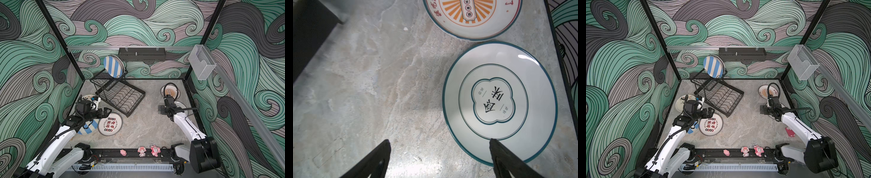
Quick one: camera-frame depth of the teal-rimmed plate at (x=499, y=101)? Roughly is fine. 19 cm
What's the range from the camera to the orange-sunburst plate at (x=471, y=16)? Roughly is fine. 21 cm
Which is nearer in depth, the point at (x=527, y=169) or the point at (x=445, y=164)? The point at (x=527, y=169)
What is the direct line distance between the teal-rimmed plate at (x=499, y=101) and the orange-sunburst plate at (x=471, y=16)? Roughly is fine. 17 cm
